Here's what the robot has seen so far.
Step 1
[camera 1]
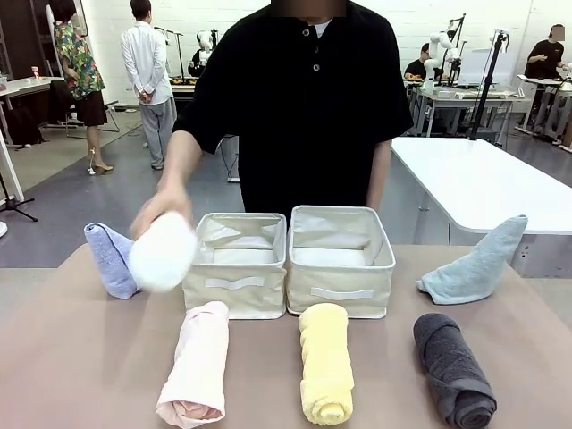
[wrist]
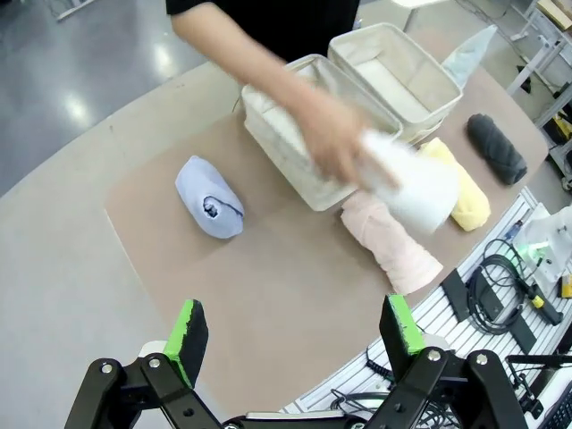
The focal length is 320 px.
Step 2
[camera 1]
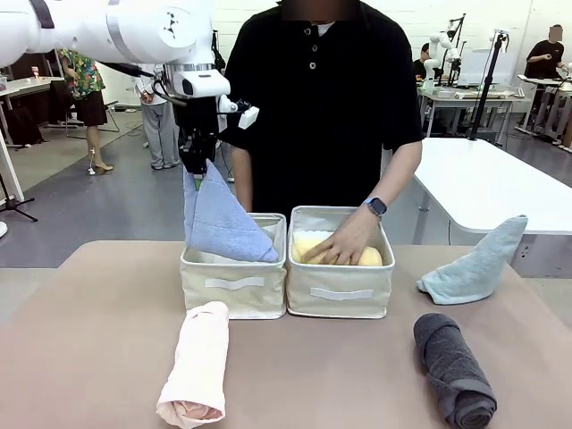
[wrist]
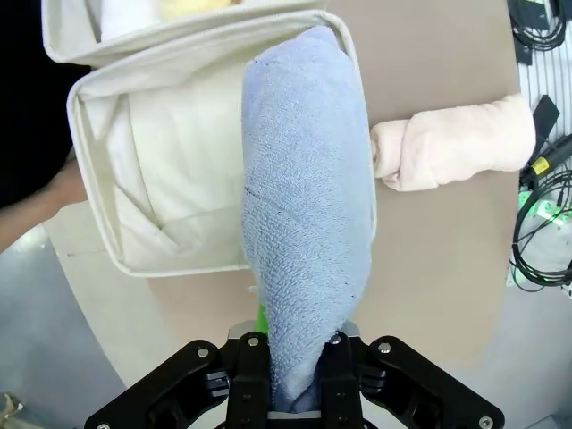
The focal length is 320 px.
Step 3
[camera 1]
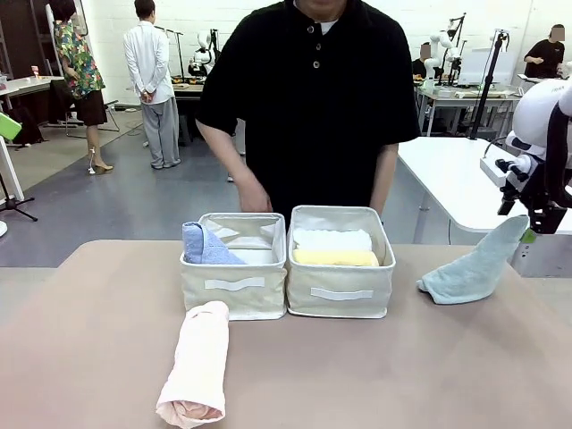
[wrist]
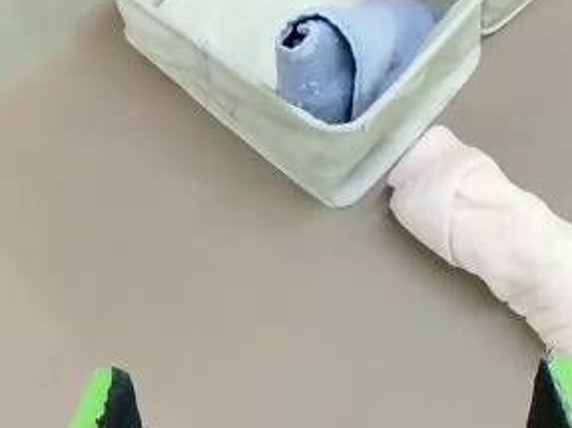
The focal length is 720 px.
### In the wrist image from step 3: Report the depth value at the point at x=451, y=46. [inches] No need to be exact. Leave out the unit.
22

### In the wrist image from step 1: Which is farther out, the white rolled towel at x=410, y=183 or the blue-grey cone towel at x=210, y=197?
blue-grey cone towel

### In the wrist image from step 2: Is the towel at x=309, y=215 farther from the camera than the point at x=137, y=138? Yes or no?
no

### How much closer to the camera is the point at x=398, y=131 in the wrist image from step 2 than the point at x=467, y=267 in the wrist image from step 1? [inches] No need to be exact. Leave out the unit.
18

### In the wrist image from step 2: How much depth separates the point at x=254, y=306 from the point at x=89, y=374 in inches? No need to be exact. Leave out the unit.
52

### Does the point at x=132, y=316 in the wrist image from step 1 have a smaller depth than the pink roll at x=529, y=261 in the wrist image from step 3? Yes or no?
no

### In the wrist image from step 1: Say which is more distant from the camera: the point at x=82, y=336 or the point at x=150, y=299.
point at x=82, y=336

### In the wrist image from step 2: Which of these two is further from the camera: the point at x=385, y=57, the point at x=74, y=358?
point at x=74, y=358

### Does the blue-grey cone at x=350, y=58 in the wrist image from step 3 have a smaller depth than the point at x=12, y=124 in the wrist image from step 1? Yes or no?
yes

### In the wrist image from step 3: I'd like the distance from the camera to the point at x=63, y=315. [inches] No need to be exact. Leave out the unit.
23

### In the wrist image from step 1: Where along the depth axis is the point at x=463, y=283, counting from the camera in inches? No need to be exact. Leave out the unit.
31

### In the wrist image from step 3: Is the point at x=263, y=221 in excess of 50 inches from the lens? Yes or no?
no

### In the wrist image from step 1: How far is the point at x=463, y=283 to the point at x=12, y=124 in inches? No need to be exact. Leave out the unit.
110

